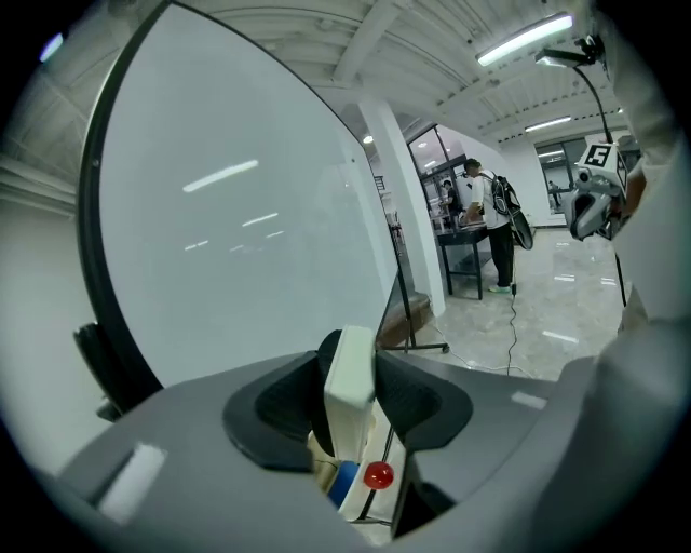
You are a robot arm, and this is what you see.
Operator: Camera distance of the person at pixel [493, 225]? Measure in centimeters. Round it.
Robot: 145 centimeters
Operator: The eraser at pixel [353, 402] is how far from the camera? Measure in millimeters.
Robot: 67 millimeters
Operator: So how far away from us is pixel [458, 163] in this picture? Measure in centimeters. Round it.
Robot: 457 centimeters
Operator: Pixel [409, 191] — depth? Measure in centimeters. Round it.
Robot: 145 centimeters
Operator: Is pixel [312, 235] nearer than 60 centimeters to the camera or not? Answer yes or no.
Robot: yes
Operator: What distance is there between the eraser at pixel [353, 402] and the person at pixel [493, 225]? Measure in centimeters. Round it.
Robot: 229 centimeters
